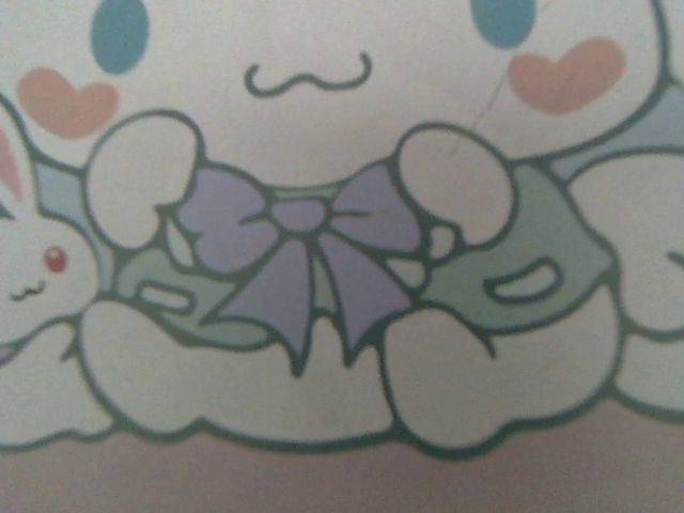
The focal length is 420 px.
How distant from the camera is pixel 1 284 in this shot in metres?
0.114

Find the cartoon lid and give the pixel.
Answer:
(320, 215)
